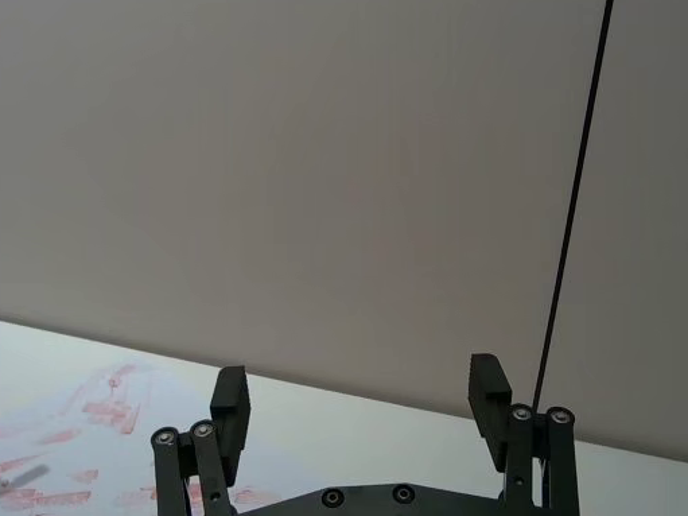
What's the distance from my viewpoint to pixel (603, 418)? Close to 41.9 centimetres.
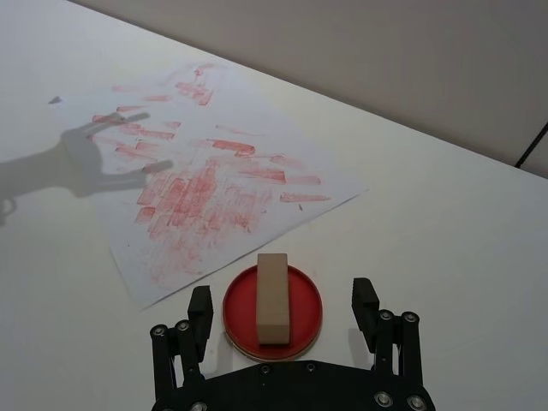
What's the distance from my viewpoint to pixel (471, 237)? Close to 26.8 centimetres.
